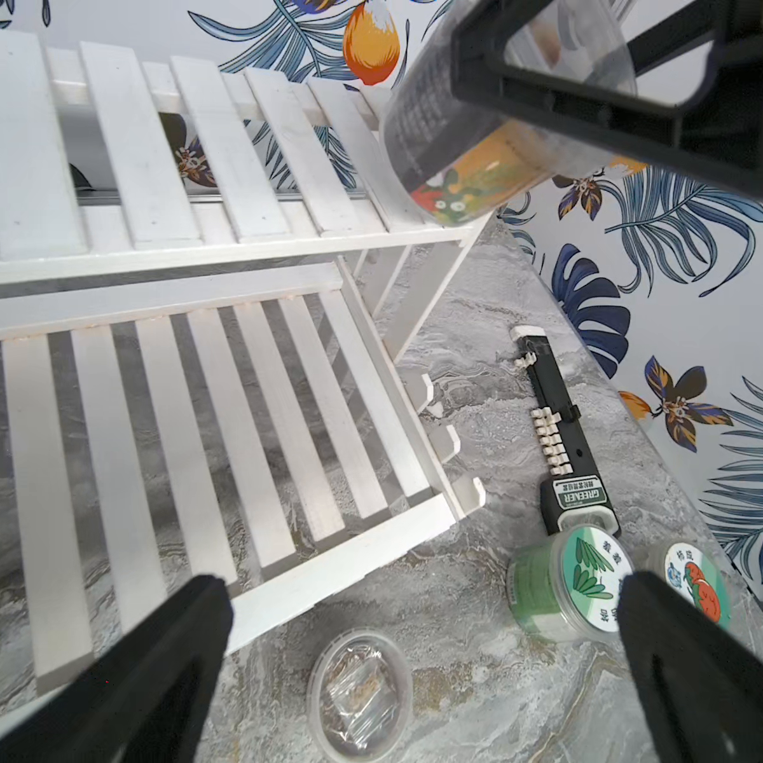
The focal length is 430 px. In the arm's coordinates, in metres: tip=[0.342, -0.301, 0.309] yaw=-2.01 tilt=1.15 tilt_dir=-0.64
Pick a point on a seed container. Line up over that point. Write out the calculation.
Seed container: pixel (459, 153)
Going straight down, the gripper lands at: (263, 669)
Gap right in the picture ≈ 0.005 m
Gap up in the picture ≈ 0.139 m
Picture right, in the arm's axes = (cos(yaw), sin(yaw)) = (cos(-2.01), sin(-2.01)) = (-0.425, -0.905)
Picture up, in the arm's axes = (-sin(yaw), cos(yaw)) = (0.905, -0.425)
Move = gap right · picture right + gap up · picture up = 0.005 · (-0.425, -0.905) + 0.139 · (0.905, -0.425) = (0.124, -0.064) m
Goal = tip + move = (0.342, -0.301) + (0.124, -0.064) = (0.466, -0.365) m
Distance to move = √(0.124² + (-0.064)²) = 0.140 m
Already lined up (within 0.02 m)? 0.140 ≥ 0.02, so no
